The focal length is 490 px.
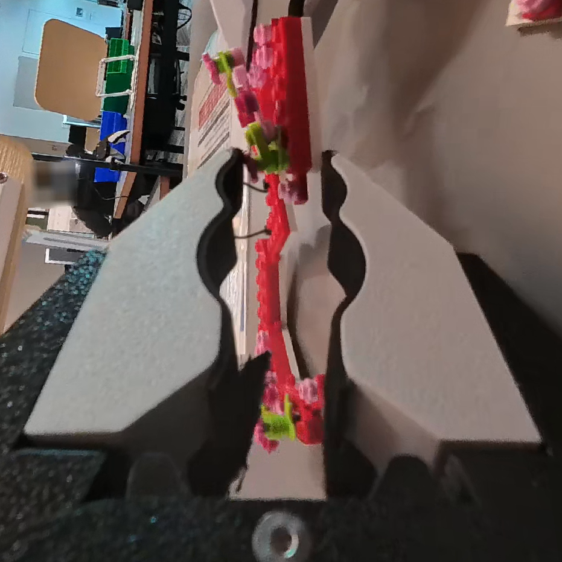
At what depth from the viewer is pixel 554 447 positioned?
67 millimetres

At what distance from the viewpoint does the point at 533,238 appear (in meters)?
0.111

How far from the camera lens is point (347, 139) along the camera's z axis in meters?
0.192

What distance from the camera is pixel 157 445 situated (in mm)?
70

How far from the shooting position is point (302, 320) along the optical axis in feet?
0.744

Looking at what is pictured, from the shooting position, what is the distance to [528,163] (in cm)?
11.1
